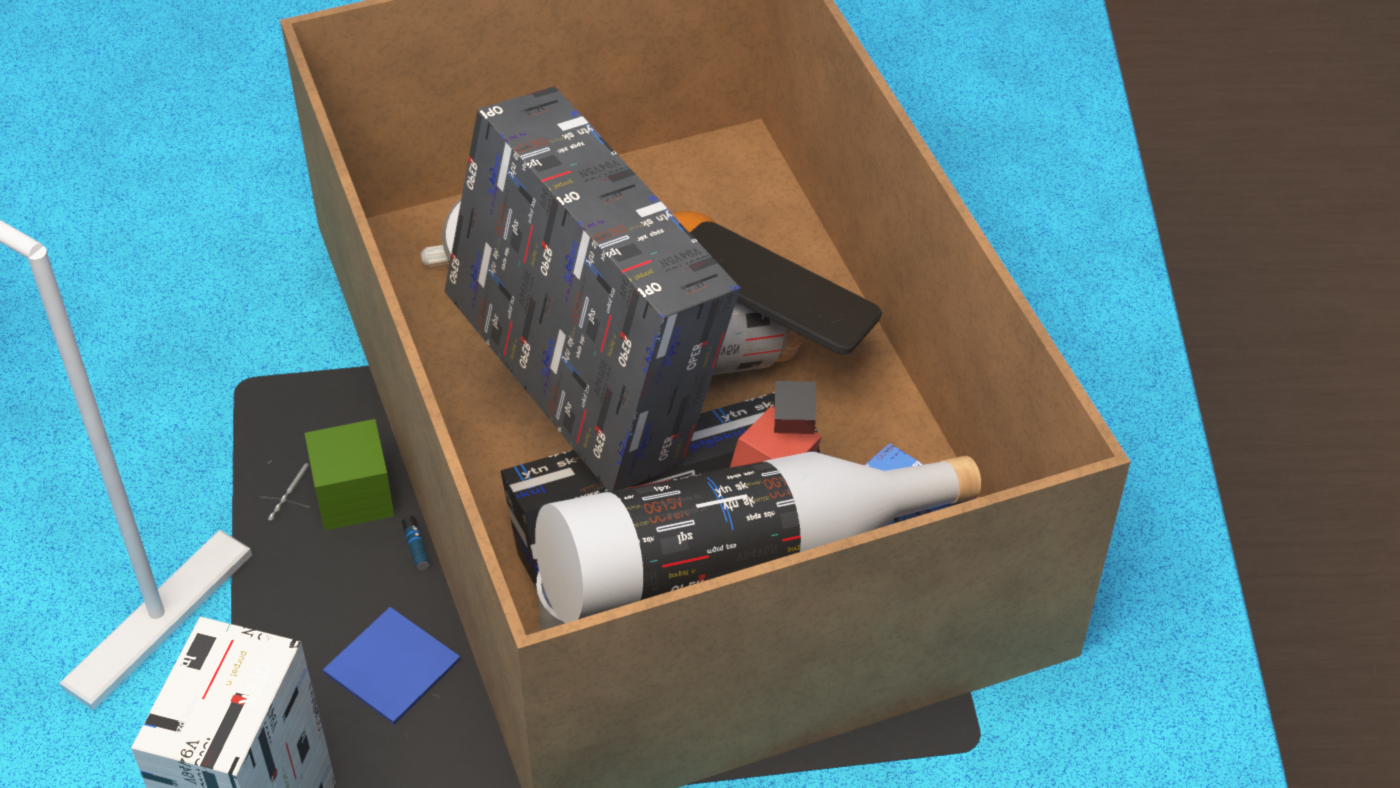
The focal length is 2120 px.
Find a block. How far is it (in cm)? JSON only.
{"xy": [349, 474], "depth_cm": 152.4}
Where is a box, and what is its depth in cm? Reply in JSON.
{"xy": [235, 716], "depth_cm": 125.1}
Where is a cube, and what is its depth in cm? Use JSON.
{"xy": [795, 407], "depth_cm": 142.9}
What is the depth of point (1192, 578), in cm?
153.4
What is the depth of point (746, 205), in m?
1.775
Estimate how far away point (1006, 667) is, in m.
1.463
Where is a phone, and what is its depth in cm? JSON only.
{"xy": [790, 291], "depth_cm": 159.0}
